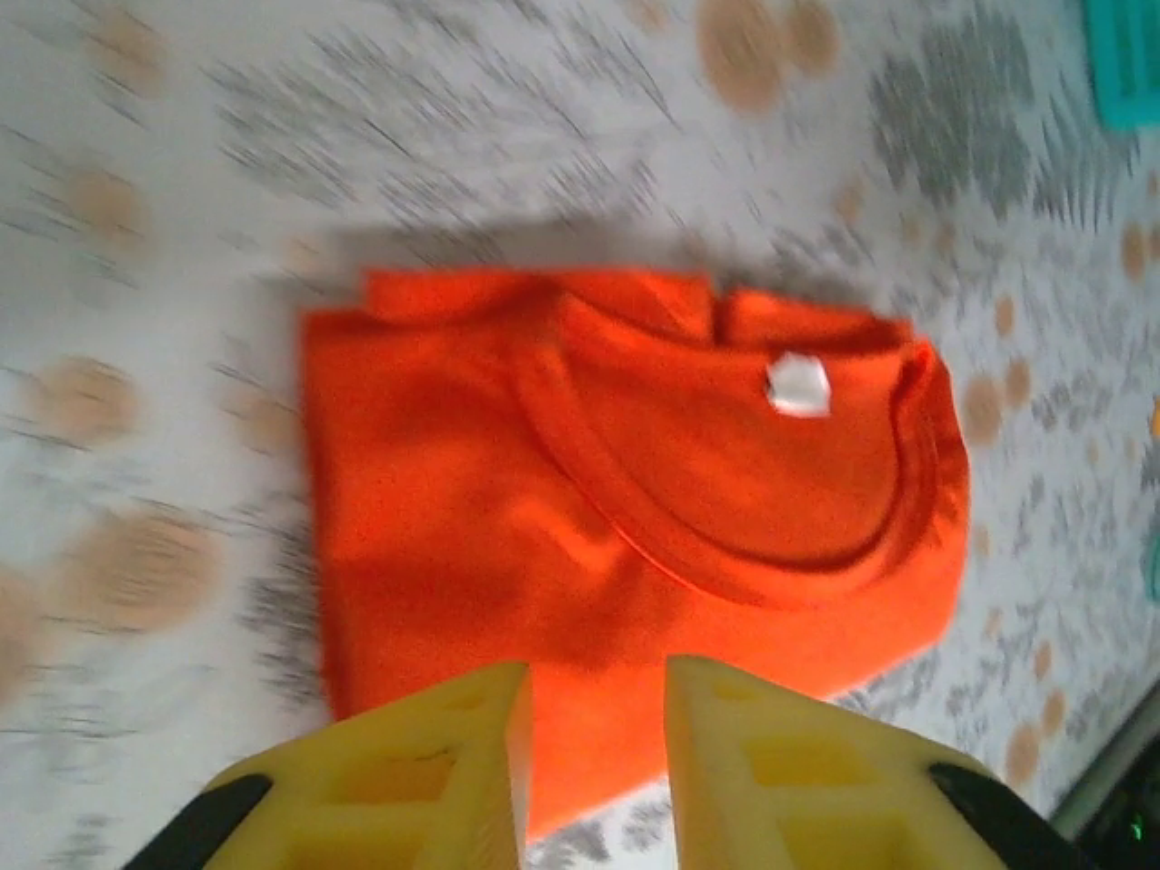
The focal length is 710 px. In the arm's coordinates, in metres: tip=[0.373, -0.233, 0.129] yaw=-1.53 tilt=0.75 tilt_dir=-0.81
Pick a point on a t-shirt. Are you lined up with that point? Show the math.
T-shirt: pixel (617, 508)
Going straight down, the gripper lands at: (397, 594)
Gap right in the image: about 0.058 m
Gap up in the image: about 0.017 m
Image right, in the arm's axes = (cos(yaw), sin(yaw)) = (cos(-1.53), sin(-1.53)) = (0.041, -0.999)
Image up, in the arm's axes = (-sin(yaw), cos(yaw)) = (0.999, 0.041)
Move = gap right * image right + gap up * image up = 0.058 * (0.041, -0.999) + 0.017 * (0.999, 0.041) = (0.019, -0.057) m
Goal = tip + move = (0.373, -0.233) + (0.019, -0.057) = (0.392, -0.290) m
Length of the move = sqrt(0.019^2 + (-0.057)^2) = 0.060 m
Lined up (within 0.02 m)? 0.060 >= 0.02, so no
